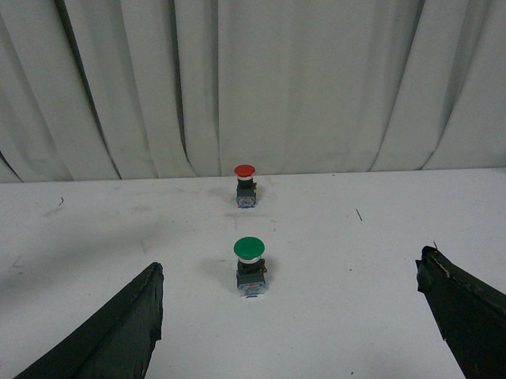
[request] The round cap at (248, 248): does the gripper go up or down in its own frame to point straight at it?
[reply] down
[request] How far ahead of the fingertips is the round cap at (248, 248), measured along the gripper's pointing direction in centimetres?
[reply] 22.6 cm
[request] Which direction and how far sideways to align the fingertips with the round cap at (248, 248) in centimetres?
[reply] 1.5 cm to the left
